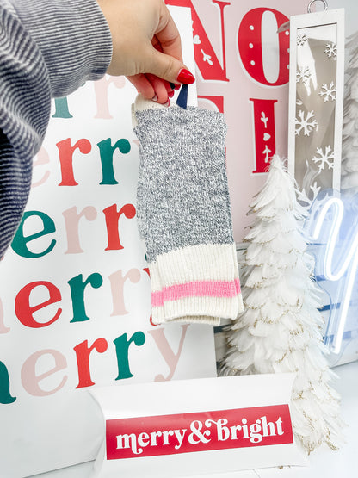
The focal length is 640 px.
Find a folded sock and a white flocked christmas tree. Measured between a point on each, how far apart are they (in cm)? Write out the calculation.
Folded sock: at (185, 214), depth: about 71.9 cm
White flocked christmas tree: at (285, 313), depth: about 80.5 cm
Gap in the image plane: about 17.5 cm
Depth gap = 80.5 - 71.9 = 8.6 cm
Straight-line distance = sqrt(gap in the image plane^2 + depth gap^2) = sqrt(17.5^2 + 8.6^2) = 19.5 cm
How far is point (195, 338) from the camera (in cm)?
83.9
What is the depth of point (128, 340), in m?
0.803
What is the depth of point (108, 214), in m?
0.798
